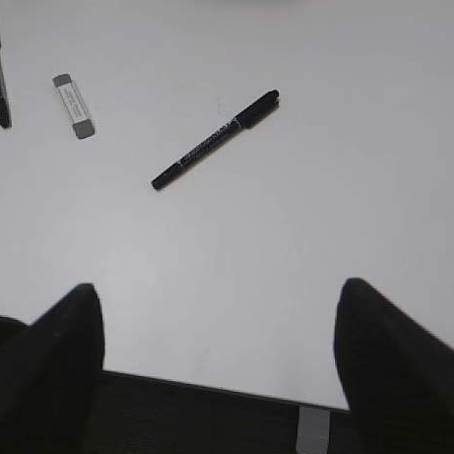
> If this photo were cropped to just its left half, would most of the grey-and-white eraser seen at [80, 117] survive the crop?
yes
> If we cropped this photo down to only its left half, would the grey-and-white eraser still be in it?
yes
